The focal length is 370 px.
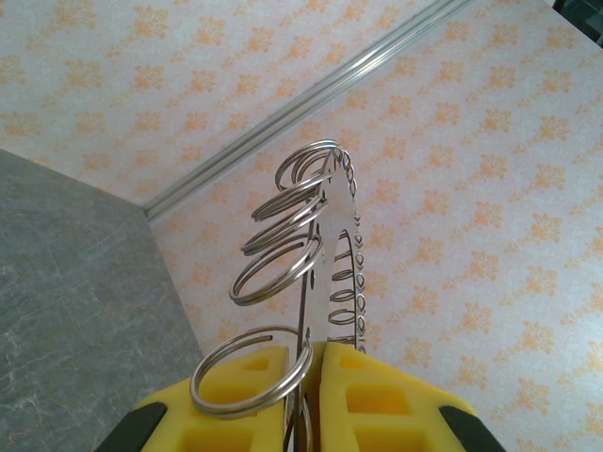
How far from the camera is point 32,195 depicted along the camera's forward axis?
1.767 ft

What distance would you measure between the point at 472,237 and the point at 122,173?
2.271 feet

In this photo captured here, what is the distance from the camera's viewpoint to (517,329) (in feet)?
2.066

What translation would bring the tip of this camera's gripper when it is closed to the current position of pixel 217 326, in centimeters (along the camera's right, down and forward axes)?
(-17.0, 17.5, 68.8)

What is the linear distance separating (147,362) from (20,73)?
1.434 feet

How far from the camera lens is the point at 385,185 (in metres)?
0.752

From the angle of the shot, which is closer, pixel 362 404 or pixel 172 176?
pixel 362 404

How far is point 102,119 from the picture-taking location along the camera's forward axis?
2.019 ft

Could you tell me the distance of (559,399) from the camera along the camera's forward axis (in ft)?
1.943

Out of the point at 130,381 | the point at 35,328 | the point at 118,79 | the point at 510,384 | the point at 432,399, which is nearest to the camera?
the point at 432,399

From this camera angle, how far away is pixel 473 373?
635 millimetres

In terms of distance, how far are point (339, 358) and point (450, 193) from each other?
2.288 ft

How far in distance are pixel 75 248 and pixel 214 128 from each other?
36.0 cm

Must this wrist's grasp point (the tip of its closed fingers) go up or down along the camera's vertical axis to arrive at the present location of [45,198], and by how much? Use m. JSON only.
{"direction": "up", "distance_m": 0.079}

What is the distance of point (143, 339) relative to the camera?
0.577 meters

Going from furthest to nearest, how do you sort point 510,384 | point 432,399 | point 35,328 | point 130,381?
point 510,384 → point 130,381 → point 35,328 → point 432,399

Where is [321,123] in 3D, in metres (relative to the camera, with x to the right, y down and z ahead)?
(0.055, -0.228, 0.821)

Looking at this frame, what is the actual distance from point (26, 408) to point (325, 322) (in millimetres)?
416

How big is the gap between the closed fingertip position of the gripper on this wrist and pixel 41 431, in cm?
40.8

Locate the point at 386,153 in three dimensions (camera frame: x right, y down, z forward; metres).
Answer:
(0.186, -0.153, 0.766)

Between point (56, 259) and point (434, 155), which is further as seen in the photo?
point (434, 155)

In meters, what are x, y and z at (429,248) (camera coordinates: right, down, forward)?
(0.251, 0.040, 0.701)

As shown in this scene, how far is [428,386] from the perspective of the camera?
0.070m

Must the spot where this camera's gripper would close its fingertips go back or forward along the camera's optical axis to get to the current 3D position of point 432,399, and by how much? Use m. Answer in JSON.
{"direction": "back", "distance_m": 0.028}

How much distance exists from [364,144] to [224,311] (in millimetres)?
460

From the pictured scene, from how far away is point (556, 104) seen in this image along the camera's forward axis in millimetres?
685

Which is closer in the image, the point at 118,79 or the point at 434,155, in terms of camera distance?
the point at 118,79
